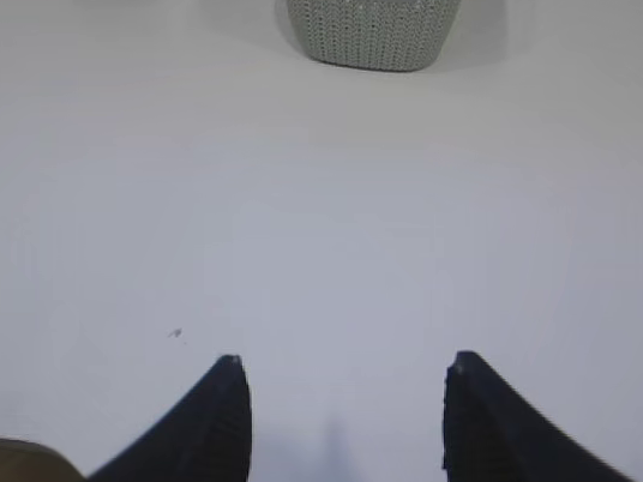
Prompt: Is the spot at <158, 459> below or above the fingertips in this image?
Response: below

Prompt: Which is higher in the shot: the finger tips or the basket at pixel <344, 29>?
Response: the basket at pixel <344, 29>

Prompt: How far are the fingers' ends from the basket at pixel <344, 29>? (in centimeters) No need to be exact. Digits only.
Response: 40

